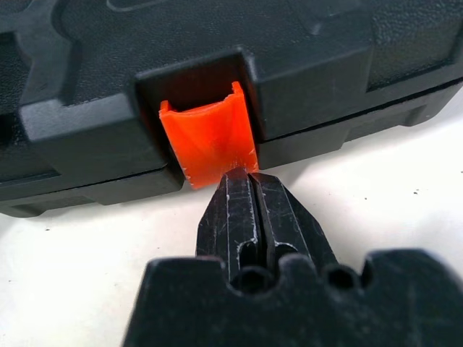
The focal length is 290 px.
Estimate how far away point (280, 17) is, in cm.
7.7
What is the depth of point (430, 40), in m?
0.076
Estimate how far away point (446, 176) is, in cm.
10.7
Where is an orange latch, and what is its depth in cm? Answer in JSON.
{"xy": [210, 141], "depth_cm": 8.7}
